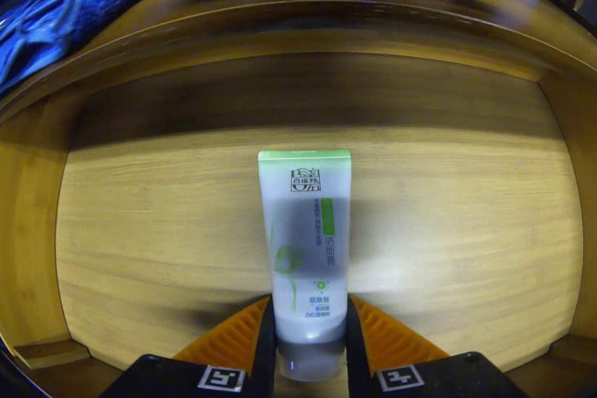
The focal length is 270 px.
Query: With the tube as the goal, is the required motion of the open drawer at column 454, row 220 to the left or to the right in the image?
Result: left
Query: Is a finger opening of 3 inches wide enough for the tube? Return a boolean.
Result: true
